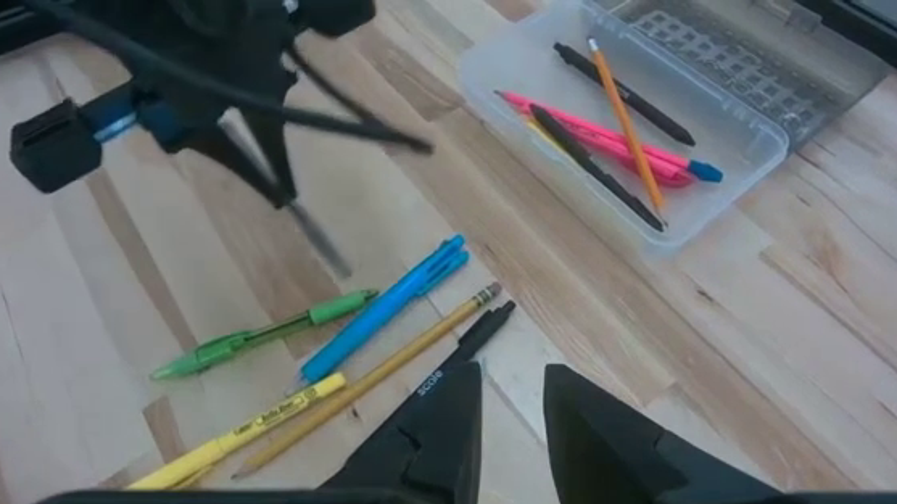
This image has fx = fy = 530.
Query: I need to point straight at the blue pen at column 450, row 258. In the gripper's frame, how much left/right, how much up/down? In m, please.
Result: The in-plane displacement from the gripper axis to the blue pen at column 450, row 258 amounts to 0.019 m to the left and 0.044 m down.
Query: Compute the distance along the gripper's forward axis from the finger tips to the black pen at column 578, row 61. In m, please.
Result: The approach-axis offset between the TCP and the black pen at column 578, row 61 is 0.372 m.
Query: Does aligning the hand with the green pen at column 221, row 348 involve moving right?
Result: no
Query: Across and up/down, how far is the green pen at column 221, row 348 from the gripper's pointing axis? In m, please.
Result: The sideways and vertical offset from the gripper's axis to the green pen at column 221, row 348 is 0.156 m to the left and 0.086 m down.
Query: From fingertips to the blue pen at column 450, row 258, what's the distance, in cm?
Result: The blue pen at column 450, row 258 sits 23.8 cm from the gripper's fingertips.
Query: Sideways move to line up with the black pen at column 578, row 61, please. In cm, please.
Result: The lateral shift required before the jaws line up with the black pen at column 578, row 61 is 8.5 cm to the right.
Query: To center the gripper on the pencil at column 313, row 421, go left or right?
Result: Measured against the claw, the pencil at column 313, row 421 lies left.
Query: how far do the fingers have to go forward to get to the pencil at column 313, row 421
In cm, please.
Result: The forward distance from the fingertips along the approach axis to the pencil at column 313, row 421 is 15.8 cm.
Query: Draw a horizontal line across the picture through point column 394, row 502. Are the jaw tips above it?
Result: Yes.
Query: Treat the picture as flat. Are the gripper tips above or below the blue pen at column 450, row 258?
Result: In the picture, the gripper tips are below the blue pen at column 450, row 258.
